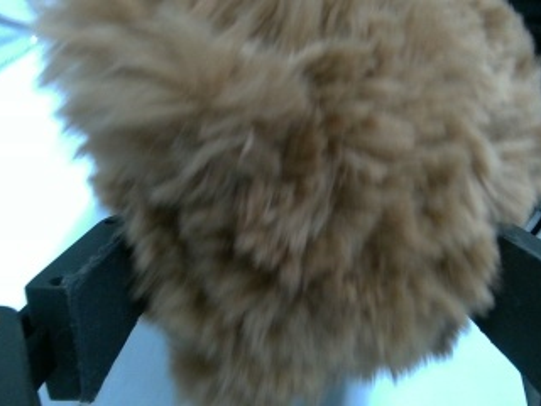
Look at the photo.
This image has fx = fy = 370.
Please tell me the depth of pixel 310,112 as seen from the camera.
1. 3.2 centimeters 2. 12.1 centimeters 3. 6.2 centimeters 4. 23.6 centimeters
3
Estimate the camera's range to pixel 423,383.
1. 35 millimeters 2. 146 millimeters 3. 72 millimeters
2
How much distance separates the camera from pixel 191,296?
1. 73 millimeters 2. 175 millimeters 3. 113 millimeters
1
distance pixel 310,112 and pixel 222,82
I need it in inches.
0.6 inches
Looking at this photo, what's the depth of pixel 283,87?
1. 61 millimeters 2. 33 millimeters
1
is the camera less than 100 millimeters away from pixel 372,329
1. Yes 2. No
1
